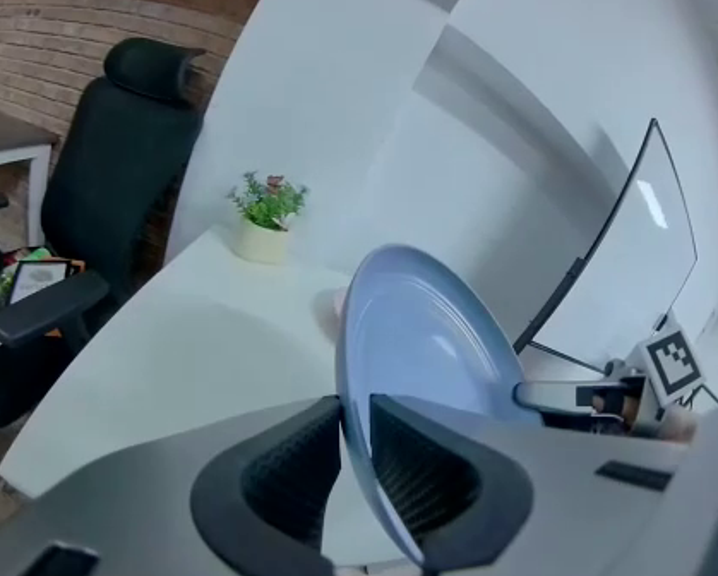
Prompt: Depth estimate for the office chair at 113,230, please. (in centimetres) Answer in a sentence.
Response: The distance between the camera and the office chair at 113,230 comes out to 48.4 cm.

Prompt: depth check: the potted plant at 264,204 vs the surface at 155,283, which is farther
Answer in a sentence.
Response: When the potted plant at 264,204 and the surface at 155,283 are compared by camera distance, the farther is the potted plant at 264,204.

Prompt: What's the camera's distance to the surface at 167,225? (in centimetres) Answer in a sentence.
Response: In this image, the depth of the surface at 167,225 is roughly 72.4 cm.

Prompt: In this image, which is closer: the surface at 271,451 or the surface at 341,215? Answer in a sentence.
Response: Comparing the surface at 271,451 with the surface at 341,215, the nearer to the camera is the surface at 271,451.

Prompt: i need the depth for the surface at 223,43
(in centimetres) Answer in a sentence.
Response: Relative to the camera, the surface at 223,43 sits at a depth of 50.9 cm.

